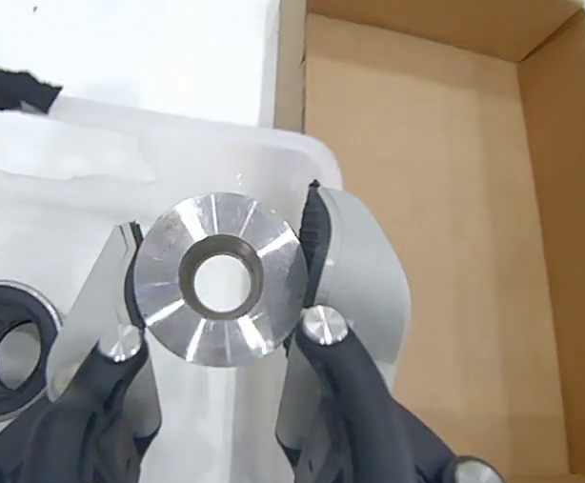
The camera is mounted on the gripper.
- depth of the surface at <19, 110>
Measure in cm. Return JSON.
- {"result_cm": 16.1}
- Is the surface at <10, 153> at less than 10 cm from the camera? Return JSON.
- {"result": false}
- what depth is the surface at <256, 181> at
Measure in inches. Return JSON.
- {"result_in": 8.5}
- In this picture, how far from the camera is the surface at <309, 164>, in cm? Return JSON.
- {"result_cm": 19.4}
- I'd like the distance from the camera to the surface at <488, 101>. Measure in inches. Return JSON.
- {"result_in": 14.4}
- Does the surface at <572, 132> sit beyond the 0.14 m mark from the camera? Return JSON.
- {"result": true}
